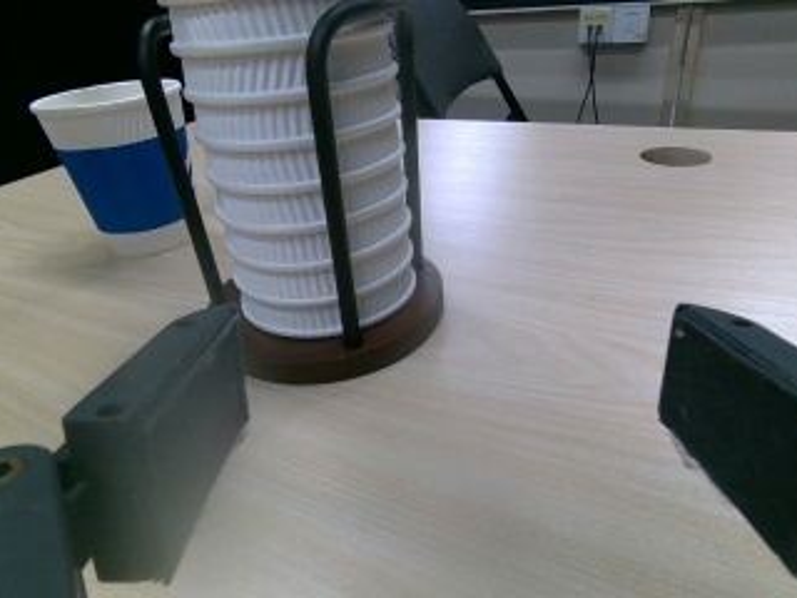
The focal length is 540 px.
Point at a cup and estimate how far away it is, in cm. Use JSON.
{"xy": [95, 118], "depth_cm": 28.0}
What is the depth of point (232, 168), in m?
0.188
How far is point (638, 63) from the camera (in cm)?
143.6
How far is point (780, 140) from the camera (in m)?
0.415
